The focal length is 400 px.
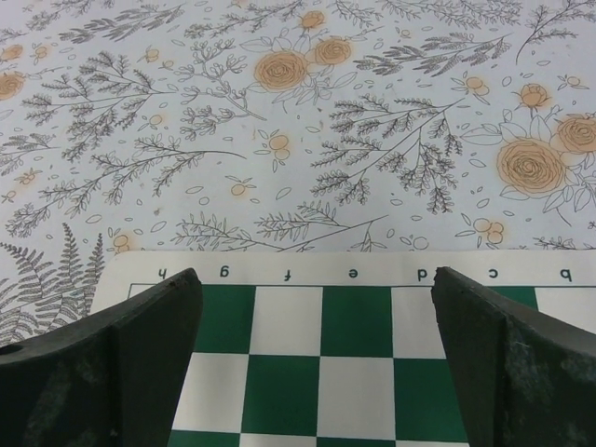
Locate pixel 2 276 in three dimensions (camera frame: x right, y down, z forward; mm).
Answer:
(-180, 32, 252)

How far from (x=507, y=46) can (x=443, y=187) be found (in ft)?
0.422

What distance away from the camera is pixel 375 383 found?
0.193m

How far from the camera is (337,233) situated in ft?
0.763

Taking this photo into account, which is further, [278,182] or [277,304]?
[278,182]

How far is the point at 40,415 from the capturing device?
67 millimetres

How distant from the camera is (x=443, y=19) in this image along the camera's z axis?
0.977 ft

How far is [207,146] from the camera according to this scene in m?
0.273

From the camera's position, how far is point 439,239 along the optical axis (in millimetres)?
222

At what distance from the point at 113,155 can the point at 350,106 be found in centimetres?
16.6

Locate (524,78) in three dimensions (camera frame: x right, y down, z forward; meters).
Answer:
(0.153, -0.098, 0.263)

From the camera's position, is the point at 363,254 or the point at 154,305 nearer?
the point at 154,305

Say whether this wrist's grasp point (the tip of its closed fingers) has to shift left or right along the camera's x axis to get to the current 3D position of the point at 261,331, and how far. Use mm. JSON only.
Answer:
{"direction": "left", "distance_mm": 26}

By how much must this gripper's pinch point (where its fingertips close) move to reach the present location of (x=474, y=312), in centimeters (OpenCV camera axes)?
(4.2, 0.5, -4.0)

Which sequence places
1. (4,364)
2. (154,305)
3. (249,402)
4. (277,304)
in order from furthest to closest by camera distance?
(277,304) → (249,402) → (154,305) → (4,364)

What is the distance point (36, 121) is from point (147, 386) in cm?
27.9

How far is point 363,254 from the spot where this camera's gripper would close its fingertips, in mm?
80

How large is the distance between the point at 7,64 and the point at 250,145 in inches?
9.12

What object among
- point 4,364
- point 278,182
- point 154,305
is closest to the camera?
point 4,364

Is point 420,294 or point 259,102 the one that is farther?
point 259,102

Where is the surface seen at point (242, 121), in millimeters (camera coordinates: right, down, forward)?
(-38, -70, 279)

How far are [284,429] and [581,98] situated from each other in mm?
269

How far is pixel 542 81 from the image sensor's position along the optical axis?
0.856ft

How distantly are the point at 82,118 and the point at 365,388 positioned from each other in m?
0.269

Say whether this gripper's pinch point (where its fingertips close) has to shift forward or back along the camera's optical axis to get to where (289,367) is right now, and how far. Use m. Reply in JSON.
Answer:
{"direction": "forward", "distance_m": 0.054}

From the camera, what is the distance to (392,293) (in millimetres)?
212

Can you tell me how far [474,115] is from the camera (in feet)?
0.839
